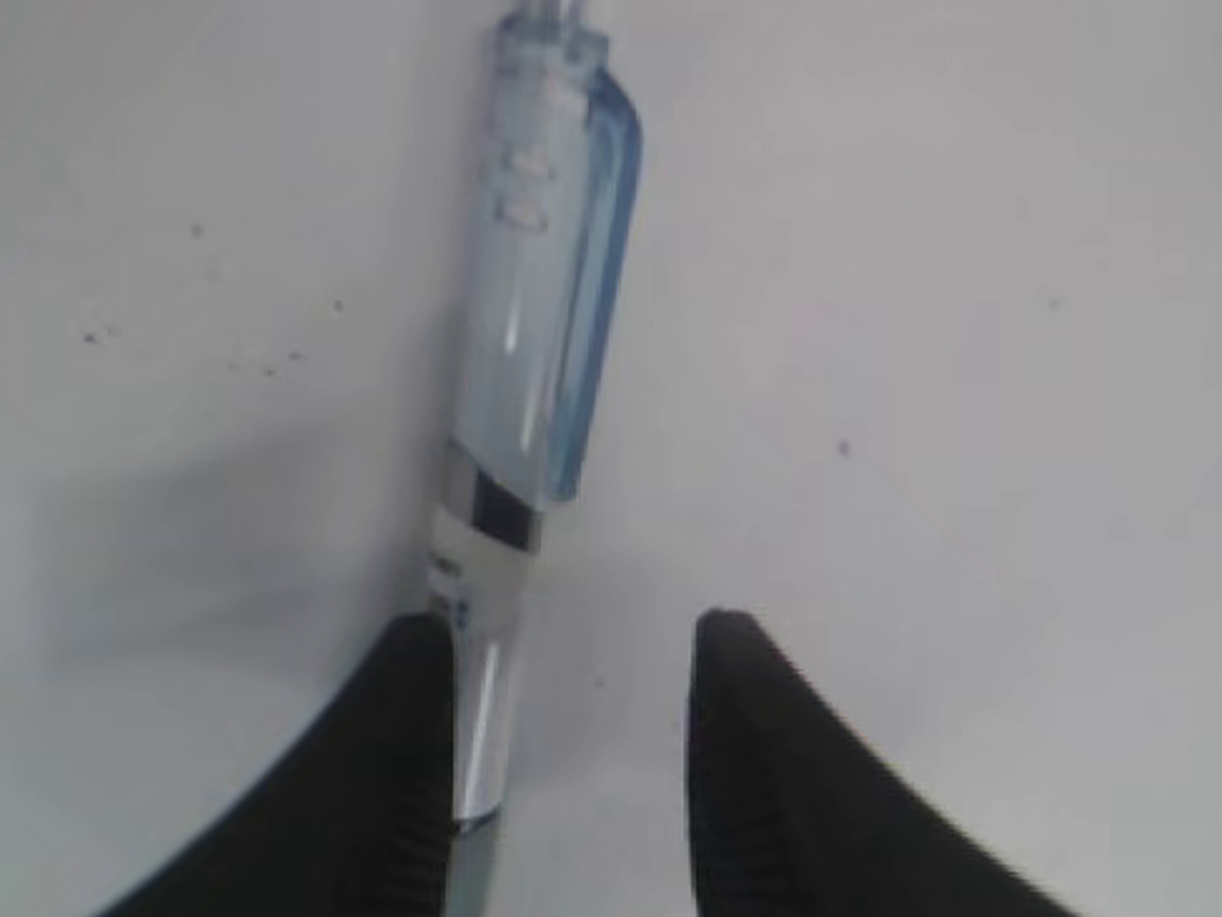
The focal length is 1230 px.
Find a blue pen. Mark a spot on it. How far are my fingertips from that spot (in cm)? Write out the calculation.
Where the fingertips would meet: pixel (571, 704), depth ~ 12.0 cm
Blue pen: pixel (552, 219), depth ~ 11.8 cm
Forward = object depth - fingertip depth = 11.8 - 12.0 = -0.2 cm
Right of the fingertips ~ -0.2 cm
Down from the fingertips ~ -4.7 cm
Total distance = sqrt(forward**2 + right**2 + down**2) = sqrt((-0.2)**2 + (-0.2)**2 + (-4.7)**2) = 4.7 cm
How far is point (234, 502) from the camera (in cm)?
13.0
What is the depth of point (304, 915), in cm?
7.1
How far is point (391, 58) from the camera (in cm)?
12.0
